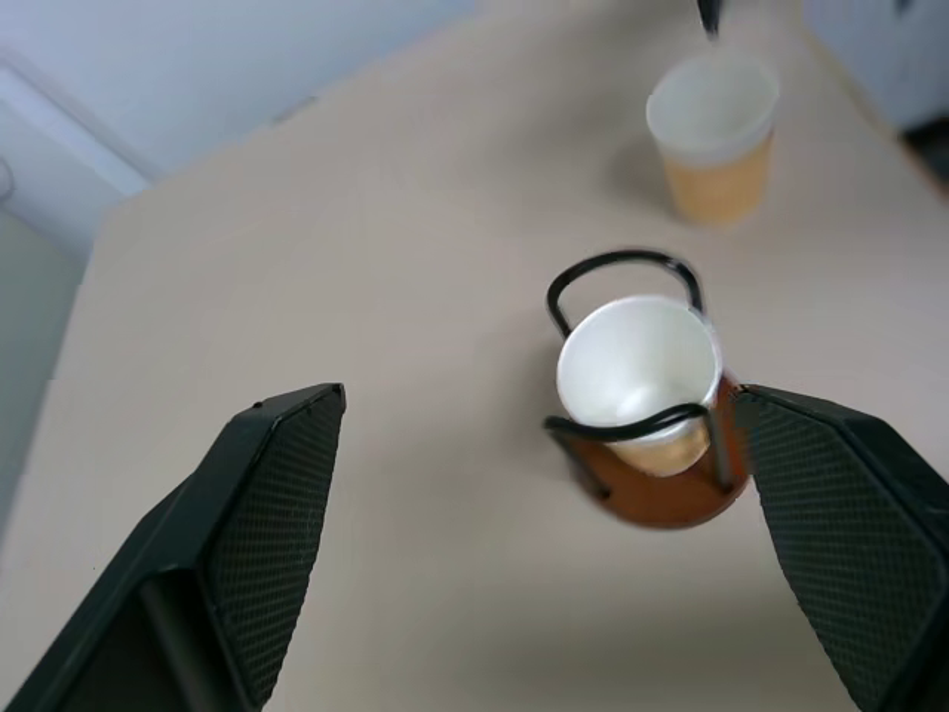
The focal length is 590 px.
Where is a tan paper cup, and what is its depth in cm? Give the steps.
Pixel: (730, 152)
Edges: (648, 126), (769, 144)
Apparent size = √((769 − 648)² + (144 − 126)²) = 122 px
True size ≈ 7.0 cm
Depth = focal length × true size ÷ apparent size = 590 × 7.0 ÷ 122 = 33.9 cm
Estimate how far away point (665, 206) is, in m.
0.399
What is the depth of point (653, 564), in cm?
30.1
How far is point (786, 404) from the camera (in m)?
0.088
